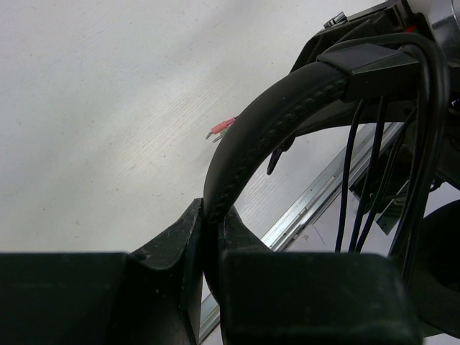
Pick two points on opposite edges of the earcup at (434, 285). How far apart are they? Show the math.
True size: about 6.0 cm
Endpoints: (434, 212), (434, 326)
Apparent size = 326 - 212 = 114 px
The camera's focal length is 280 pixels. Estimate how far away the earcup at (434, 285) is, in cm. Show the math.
Distance = focal length * true size / apparent size = 280 * 6.0 / 114 = 14.7 cm
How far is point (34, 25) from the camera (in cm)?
37.5
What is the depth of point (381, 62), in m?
0.089
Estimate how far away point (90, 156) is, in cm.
38.3
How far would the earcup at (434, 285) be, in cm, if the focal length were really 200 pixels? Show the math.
Distance = focal length * true size / apparent size = 200 * 6.0 / 114 = 10.5 cm
